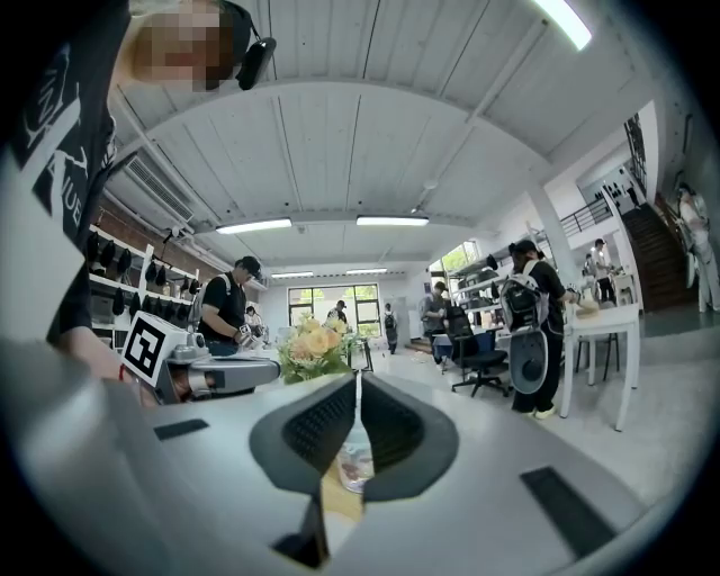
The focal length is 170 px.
| measured depth of the surface at (509, 323) | 104 cm |
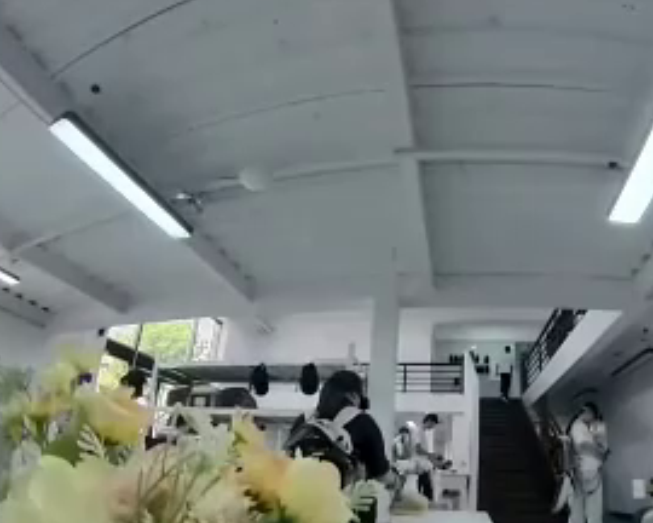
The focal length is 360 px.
| measured depth of the surface at (245, 306) | 416 cm |
